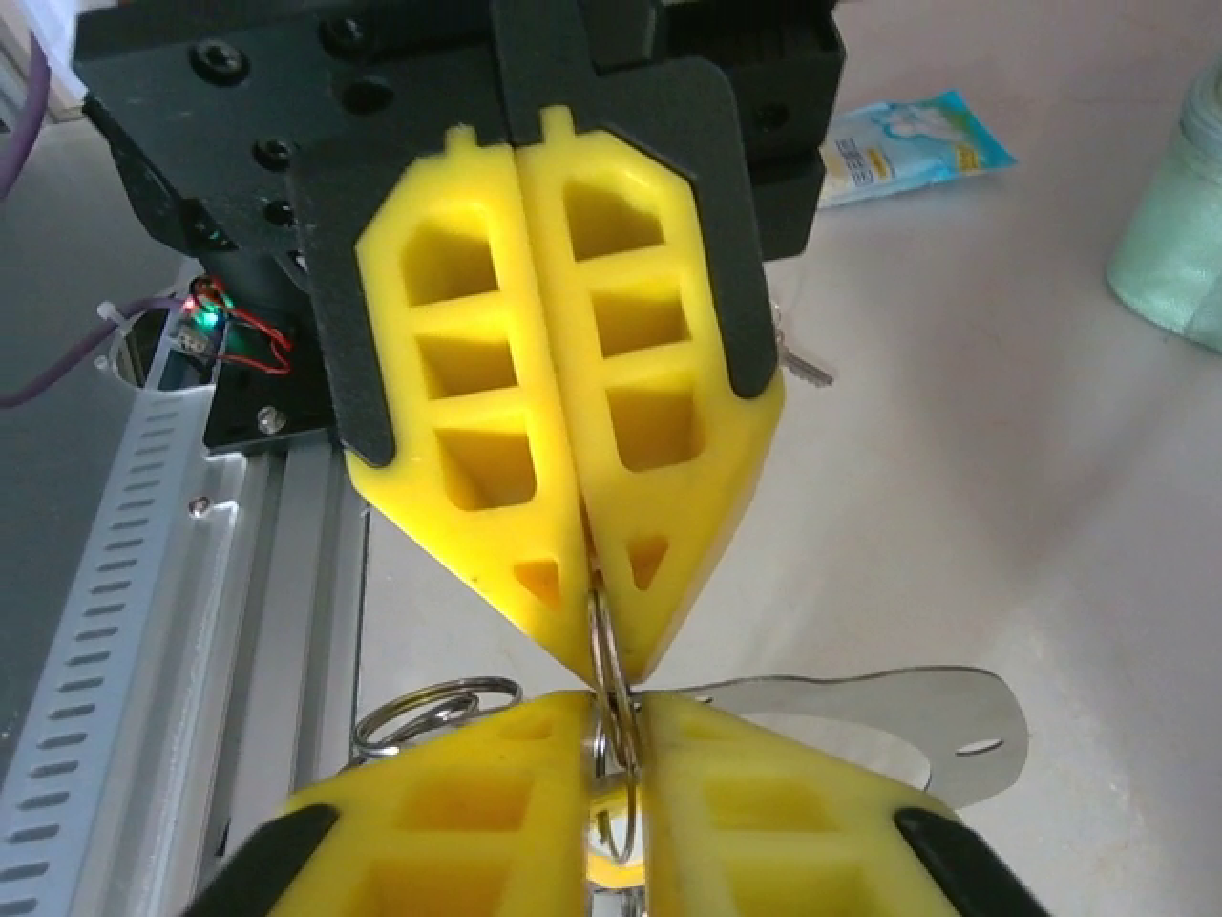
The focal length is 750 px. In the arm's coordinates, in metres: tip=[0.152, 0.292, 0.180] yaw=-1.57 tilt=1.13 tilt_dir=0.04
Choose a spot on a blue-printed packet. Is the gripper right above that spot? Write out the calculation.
Blue-printed packet: pixel (888, 148)
Where the gripper would land: (665, 911)
Offset right in the picture ≈ 0.142 m
Offset up in the picture ≈ 0.370 m
Picture right, in the arm's axes = (cos(yaw), sin(yaw)) = (cos(-1.57), sin(-1.57)) = (0.001, -1.000)
Picture up, in the arm's axes = (-sin(yaw), cos(yaw)) = (1.000, 0.001)
Move = offset right × picture right + offset up × picture up = 0.142 × (0.001, -1.000) + 0.370 × (1.000, 0.001) = (0.370, -0.142) m
Target = tip + move = (0.152, 0.292) + (0.370, -0.142) = (0.522, 0.150) m
Length of the move = √(0.370² + (-0.142)²) = 0.396 m
Lined up (within 0.02 m)? 0.396 ≥ 0.02, so no
